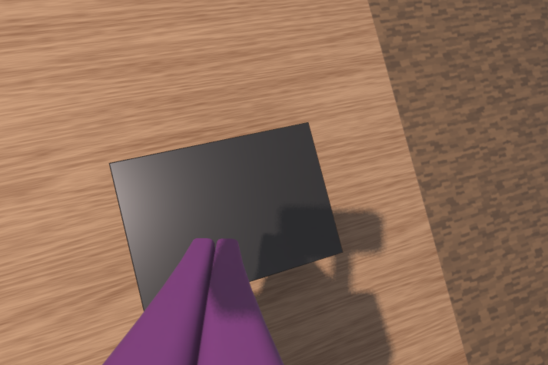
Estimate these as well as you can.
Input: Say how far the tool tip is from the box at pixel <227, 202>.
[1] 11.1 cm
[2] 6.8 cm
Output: 1
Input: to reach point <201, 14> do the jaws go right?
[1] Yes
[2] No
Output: 2
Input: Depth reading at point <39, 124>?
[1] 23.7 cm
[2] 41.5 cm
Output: 1
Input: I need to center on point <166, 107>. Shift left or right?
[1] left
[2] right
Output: 1
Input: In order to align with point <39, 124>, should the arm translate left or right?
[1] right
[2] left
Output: 2
